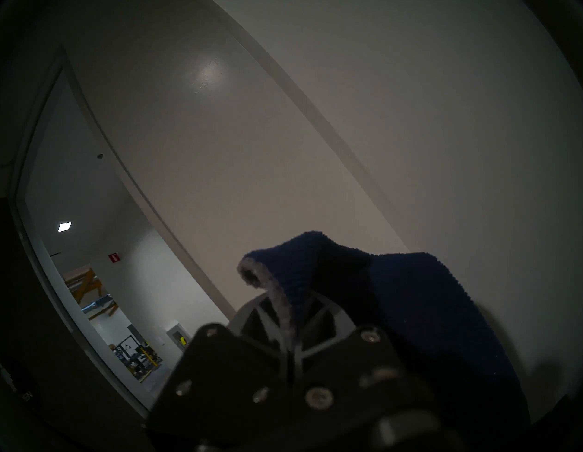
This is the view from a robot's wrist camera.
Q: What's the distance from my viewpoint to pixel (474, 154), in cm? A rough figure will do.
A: 17 cm
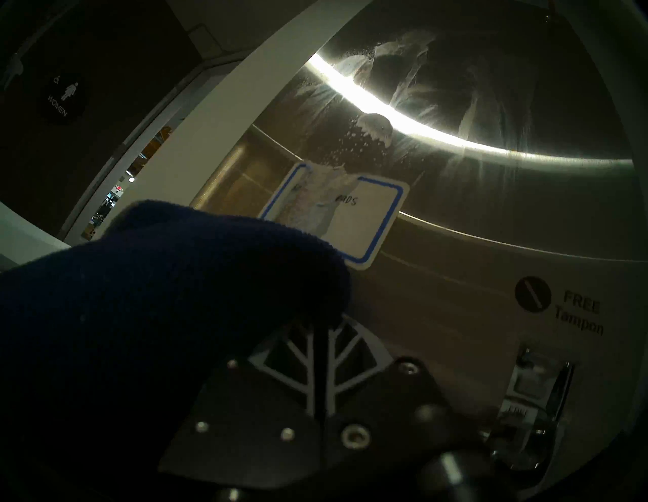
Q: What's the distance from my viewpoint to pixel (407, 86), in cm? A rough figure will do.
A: 18 cm
